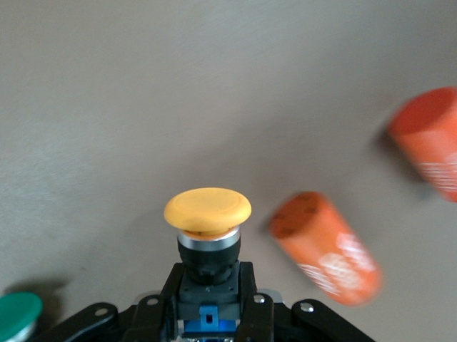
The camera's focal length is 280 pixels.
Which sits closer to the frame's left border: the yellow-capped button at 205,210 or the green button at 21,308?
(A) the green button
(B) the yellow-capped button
(A)
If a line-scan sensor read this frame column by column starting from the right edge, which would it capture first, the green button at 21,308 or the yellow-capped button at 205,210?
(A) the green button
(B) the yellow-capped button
(B)
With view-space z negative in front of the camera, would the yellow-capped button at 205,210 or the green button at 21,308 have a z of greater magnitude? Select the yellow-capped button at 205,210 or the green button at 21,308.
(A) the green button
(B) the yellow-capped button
(A)
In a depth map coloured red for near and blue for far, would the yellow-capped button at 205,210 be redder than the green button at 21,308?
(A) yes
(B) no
(A)
